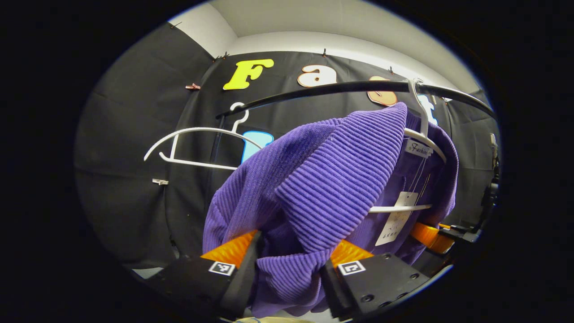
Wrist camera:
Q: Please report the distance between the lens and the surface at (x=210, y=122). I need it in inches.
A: Roughly 28.2 in.
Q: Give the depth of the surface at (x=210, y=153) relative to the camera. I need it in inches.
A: 27.9 in from the camera.
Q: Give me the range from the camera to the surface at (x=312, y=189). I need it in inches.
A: It's roughly 2.9 in from the lens.
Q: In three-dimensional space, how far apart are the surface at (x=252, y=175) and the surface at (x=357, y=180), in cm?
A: It's about 7.1 cm.
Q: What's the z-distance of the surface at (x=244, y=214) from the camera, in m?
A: It's 0.103 m away.
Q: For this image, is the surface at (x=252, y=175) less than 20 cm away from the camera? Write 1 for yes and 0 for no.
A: 1
